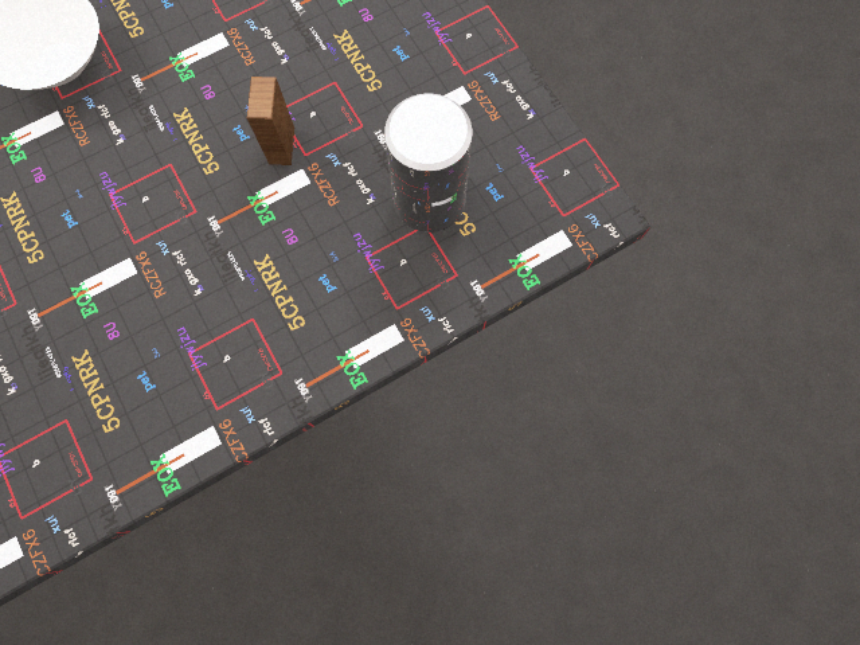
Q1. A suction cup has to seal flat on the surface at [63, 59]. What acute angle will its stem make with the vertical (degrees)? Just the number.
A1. 0

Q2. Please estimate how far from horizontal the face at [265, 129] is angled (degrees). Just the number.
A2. 90

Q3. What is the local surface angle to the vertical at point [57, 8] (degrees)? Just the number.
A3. 39

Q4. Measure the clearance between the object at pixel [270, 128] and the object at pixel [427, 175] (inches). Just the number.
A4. 4.0

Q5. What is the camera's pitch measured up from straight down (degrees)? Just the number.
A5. 16

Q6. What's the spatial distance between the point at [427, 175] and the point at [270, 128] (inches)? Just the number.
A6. 6.3

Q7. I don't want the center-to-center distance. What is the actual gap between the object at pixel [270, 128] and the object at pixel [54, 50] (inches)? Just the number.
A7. 6.7

